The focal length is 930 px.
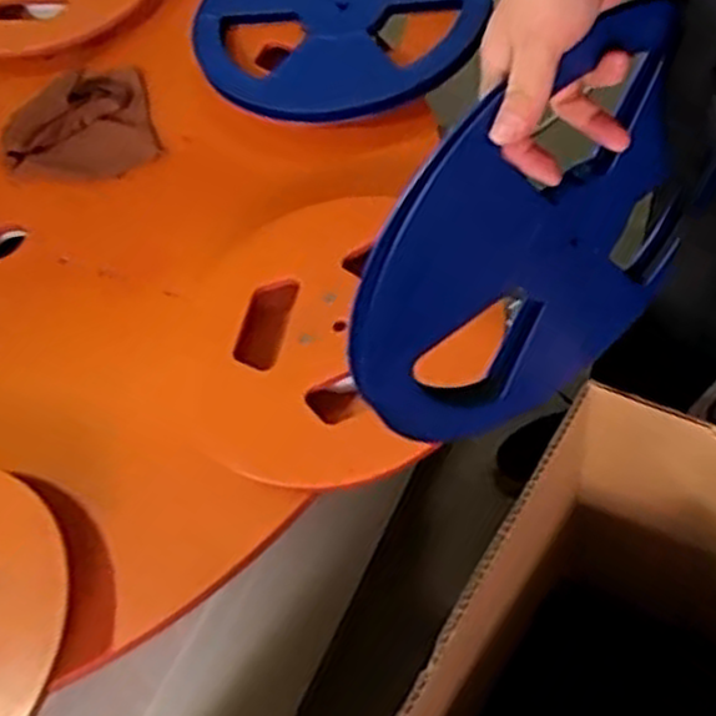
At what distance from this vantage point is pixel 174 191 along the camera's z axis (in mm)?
953

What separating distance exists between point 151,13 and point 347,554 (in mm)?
643

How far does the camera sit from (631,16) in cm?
45.8

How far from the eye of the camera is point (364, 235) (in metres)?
0.823

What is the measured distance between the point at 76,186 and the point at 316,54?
265 millimetres

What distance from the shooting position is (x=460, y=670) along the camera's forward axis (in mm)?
676

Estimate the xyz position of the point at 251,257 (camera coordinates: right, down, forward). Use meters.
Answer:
(-0.088, -0.091, 0.837)

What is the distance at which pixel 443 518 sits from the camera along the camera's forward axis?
119.3cm

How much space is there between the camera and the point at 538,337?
62.4 centimetres

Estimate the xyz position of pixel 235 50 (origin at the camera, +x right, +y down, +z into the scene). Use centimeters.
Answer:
(-12.4, -31.7, 95.9)

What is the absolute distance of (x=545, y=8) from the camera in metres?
0.413

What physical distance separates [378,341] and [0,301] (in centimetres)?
52.2

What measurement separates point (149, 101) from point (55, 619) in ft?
1.693

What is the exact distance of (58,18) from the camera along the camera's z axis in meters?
1.045

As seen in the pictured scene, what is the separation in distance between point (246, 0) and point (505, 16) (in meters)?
0.631

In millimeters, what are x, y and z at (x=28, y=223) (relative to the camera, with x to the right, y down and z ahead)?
(-306, -136, 966)

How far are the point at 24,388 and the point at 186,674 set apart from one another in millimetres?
266

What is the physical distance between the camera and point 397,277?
0.490m
